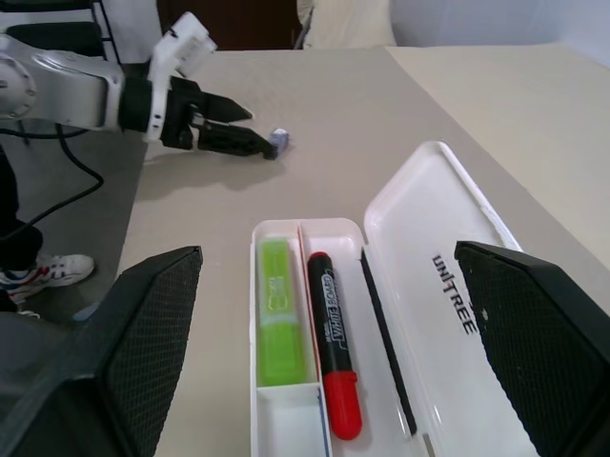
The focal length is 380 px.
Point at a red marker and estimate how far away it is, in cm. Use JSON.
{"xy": [339, 378], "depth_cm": 21.7}
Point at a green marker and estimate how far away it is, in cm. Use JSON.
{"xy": [280, 342], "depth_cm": 23.4}
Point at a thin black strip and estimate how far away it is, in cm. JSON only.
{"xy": [376, 300], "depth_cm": 26.8}
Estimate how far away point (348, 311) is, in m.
0.271
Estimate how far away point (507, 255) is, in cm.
8.5
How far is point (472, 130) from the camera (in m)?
0.467
